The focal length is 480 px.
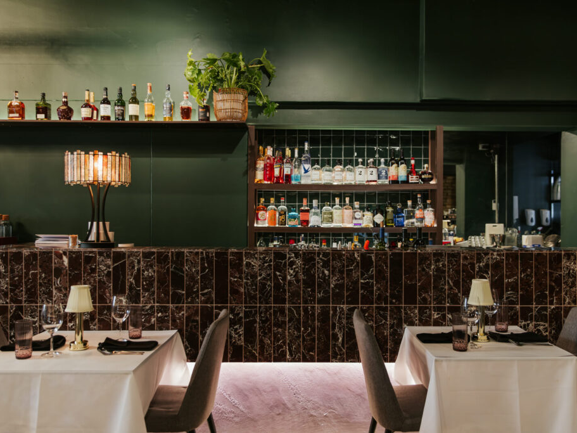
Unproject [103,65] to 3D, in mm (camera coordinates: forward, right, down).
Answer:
(4400, -1675, -1366)

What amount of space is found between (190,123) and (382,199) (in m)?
2.00

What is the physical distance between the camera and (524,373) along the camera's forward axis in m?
1.99

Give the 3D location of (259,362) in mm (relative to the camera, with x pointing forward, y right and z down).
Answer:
(3372, -198, 1022)

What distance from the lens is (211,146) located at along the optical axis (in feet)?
14.5

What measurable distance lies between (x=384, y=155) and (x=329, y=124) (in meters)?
0.77

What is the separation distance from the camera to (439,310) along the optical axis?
319 cm

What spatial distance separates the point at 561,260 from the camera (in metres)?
3.17

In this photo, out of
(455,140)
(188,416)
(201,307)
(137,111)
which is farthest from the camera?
(455,140)

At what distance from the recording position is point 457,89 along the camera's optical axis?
4261mm

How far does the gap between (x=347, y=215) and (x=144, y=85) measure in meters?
2.20

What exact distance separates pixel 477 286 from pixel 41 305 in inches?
105

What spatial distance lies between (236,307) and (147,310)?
0.58 metres

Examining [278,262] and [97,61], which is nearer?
[278,262]

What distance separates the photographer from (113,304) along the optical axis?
88.8 inches

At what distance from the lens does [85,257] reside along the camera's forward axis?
3214 mm

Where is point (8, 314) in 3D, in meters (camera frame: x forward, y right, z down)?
(3.21, -1.85, 0.64)

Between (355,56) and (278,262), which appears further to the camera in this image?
(355,56)

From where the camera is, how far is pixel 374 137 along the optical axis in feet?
15.9

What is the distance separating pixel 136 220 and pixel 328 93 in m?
2.10

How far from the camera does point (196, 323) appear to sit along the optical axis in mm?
3213

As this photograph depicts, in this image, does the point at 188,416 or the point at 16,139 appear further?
the point at 16,139

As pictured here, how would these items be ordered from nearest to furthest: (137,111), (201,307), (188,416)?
(188,416), (201,307), (137,111)
